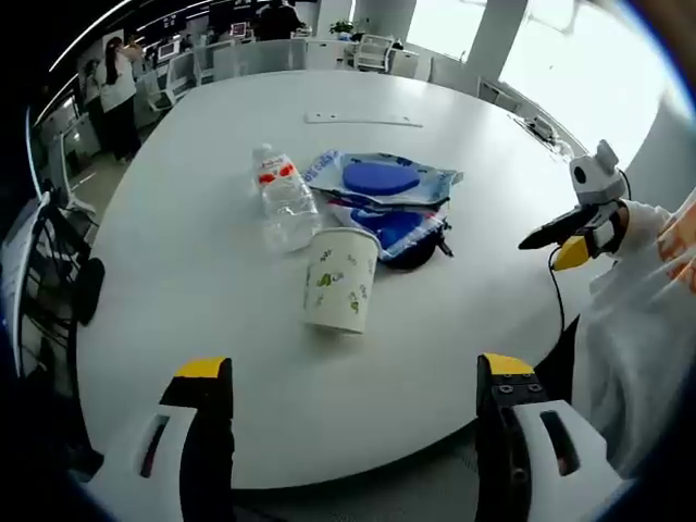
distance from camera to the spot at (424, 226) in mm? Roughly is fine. roughly 275 mm
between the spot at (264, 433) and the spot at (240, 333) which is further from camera the spot at (240, 333)
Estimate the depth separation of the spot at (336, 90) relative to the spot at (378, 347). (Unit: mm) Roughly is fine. roughly 356 mm
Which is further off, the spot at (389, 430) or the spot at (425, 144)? the spot at (425, 144)
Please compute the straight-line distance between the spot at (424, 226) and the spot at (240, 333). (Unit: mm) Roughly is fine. roughly 242 mm
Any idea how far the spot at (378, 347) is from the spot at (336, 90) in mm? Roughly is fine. roughly 707 mm
